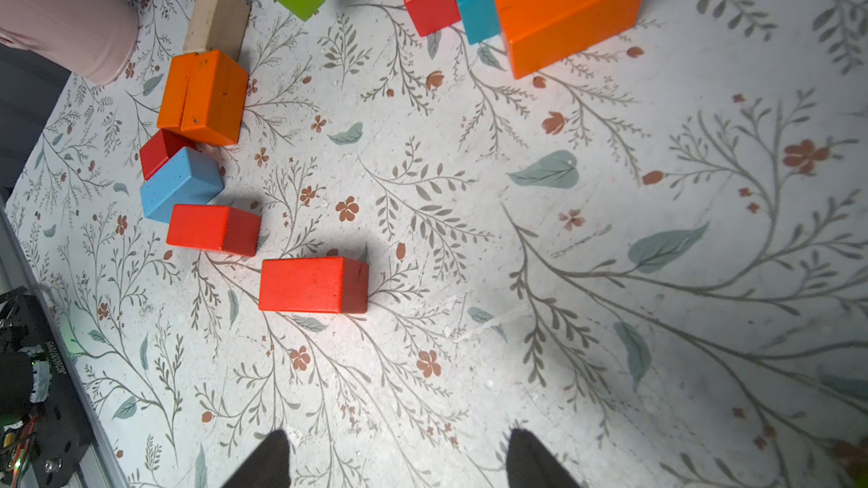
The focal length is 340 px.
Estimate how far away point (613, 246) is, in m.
0.160
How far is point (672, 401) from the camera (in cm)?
14.3
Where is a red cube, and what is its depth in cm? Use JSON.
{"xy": [166, 143], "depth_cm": 26.8}
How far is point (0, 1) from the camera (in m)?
0.284
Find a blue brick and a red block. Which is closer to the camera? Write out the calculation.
Blue brick: pixel (186, 181), depth ≈ 25.2 cm
Red block: pixel (301, 284), depth ≈ 19.4 cm
Comparison: 19.4 < 25.2
Answer: red block
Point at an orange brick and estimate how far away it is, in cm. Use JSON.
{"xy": [220, 78], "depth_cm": 26.0}
